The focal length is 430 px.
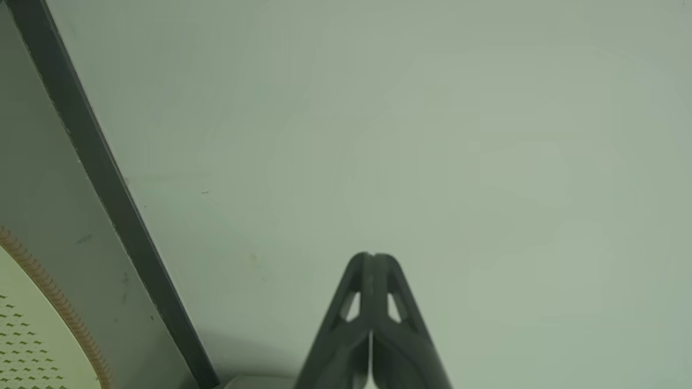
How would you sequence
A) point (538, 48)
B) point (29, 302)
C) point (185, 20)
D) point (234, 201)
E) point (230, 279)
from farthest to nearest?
point (230, 279) → point (234, 201) → point (185, 20) → point (538, 48) → point (29, 302)

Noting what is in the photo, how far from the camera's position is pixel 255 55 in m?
0.563

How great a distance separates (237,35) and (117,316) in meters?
0.491

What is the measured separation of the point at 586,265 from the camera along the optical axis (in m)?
0.616

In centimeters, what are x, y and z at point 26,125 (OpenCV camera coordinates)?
(-42.1, -9.0, 58.4)

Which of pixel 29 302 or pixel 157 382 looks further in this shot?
pixel 157 382

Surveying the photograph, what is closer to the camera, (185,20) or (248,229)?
(185,20)

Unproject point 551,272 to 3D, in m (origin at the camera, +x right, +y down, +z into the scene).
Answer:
(0.326, 0.121, 0.633)

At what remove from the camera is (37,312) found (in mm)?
416

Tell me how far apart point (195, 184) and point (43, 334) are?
29.4cm

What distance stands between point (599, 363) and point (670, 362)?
11.8 cm

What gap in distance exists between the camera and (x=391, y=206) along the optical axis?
24.74 inches

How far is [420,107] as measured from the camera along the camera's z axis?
558 mm

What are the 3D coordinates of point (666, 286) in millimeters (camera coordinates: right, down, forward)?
(503, 140, 605)

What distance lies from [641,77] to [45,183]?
0.783 m

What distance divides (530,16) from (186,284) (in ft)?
2.200

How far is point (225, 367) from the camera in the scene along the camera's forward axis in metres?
0.852

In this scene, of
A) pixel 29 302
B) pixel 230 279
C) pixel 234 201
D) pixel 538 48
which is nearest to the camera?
pixel 29 302

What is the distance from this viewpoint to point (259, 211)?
66.7cm

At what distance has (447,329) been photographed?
0.717 meters

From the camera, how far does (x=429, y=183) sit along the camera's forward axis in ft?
1.972

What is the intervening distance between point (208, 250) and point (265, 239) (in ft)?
0.348

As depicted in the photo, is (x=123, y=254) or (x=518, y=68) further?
(x=123, y=254)
